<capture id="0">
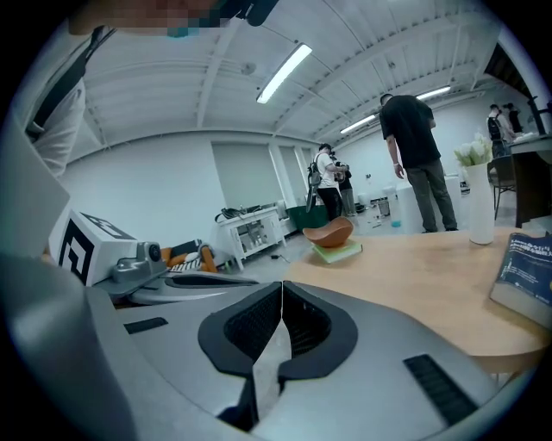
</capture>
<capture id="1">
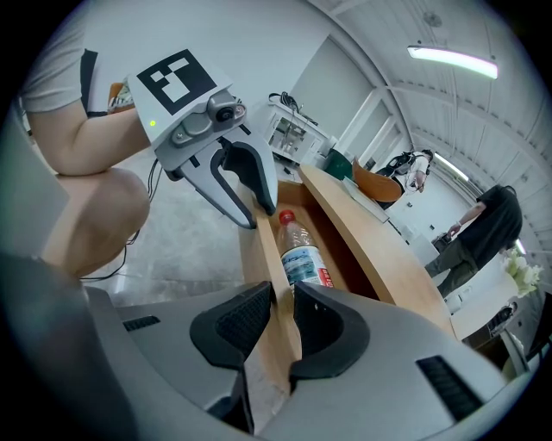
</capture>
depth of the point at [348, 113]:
2.19 meters
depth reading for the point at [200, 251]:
0.50 meters
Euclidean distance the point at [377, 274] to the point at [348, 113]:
3.43 meters
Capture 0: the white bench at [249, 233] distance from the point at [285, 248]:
0.71 meters
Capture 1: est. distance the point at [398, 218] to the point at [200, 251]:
5.68 meters
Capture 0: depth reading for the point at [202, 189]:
2.16 meters
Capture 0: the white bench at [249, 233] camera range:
2.34 meters
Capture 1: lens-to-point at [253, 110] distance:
1.69 meters
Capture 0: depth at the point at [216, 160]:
2.47 meters
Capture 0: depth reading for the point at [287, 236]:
3.24 meters
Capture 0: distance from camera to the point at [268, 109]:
2.41 meters
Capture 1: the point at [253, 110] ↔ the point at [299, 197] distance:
2.21 meters
